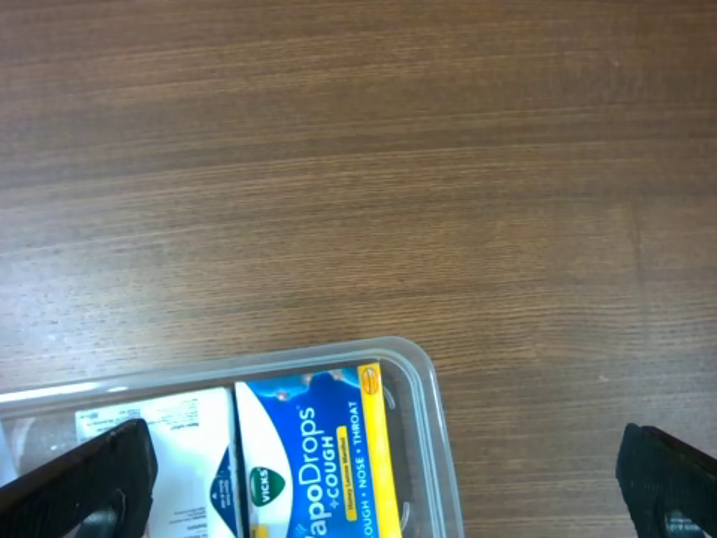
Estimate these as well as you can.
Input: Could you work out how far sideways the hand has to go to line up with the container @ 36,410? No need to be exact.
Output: Probably 9 inches left.
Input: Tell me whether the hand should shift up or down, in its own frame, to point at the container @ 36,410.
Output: Shift down.
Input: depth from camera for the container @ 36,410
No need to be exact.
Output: It's roughly 12 inches from the lens.
